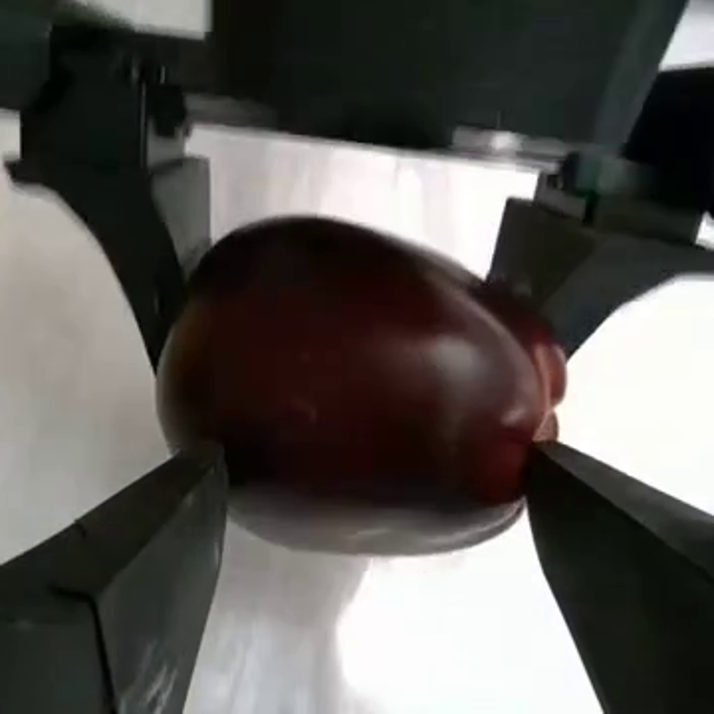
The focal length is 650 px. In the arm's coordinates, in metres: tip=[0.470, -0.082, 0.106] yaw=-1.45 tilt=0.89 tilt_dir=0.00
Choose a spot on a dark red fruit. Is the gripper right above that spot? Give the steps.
Dark red fruit: at (350, 397)
Spot straight below the gripper: (380, 469)
Gap right in the image: about -0.006 m
Gap up in the image: about 0.008 m
Image right, in the arm's axes = (cos(yaw), sin(yaw)) = (cos(-1.45), sin(-1.45)) = (0.121, -0.993)
Image up, in the arm's axes = (-sin(yaw), cos(yaw)) = (0.993, 0.121)
Move = gap right * image right + gap up * image up = -0.006 * (0.121, -0.993) + 0.008 * (0.993, 0.121) = (0.007, 0.007) m
Target = tip + move = (0.470, -0.082) + (0.007, 0.007) = (0.477, -0.075) m
Length of the move = sqrt(0.007^2 + 0.007^2) = 0.010 m
Lined up (within 0.02 m)? 0.010 < 0.02, so yes
